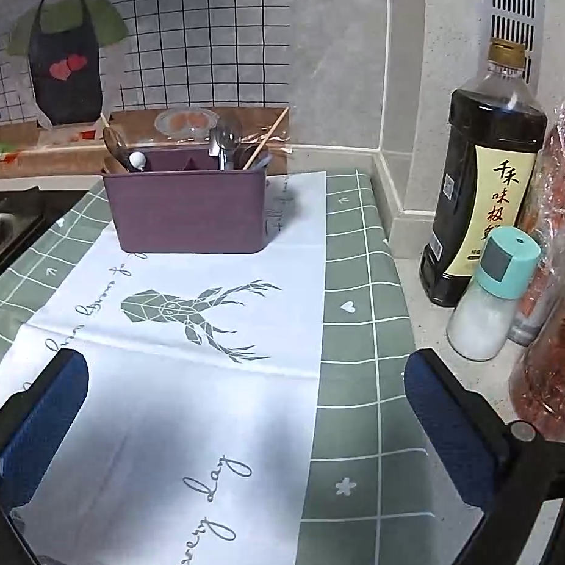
[request] Is the breadth of the purple holder at (181,205) smaller than 300 mm?
A) No
B) Yes
[reply] B
[request] Guess how far the wooden chopstick at (283,115) is from the lens.
A) 374 mm
B) 249 mm
C) 562 mm
D) 165 mm
[reply] C
